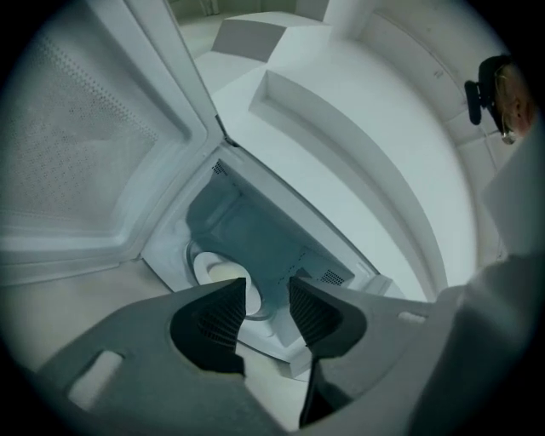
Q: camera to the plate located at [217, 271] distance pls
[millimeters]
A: approximately 207 millimetres
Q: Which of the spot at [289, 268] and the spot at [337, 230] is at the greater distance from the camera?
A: the spot at [289, 268]
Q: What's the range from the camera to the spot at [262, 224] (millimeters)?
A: approximately 440 millimetres
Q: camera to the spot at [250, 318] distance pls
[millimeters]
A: approximately 193 millimetres
